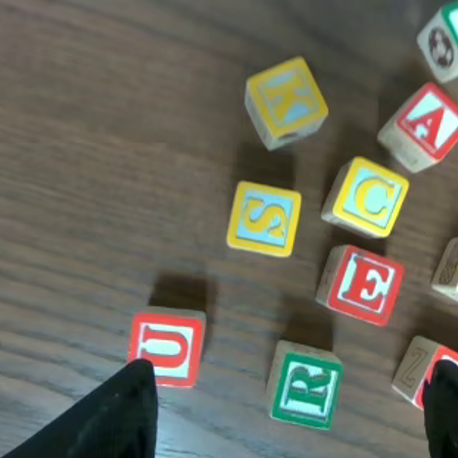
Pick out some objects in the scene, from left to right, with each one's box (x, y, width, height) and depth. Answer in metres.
1. wooden letter block: [128, 306, 78, 83]; 0.207 m
2. wooden letter block: [227, 181, 73, 77]; 0.216 m
3. wooden letter block: [244, 57, 84, 93]; 0.221 m
4. wooden letter block: [265, 340, 78, 90]; 0.213 m
5. wooden letter block: [317, 246, 88, 81]; 0.220 m
6. wooden letter block: [323, 158, 86, 81]; 0.223 m

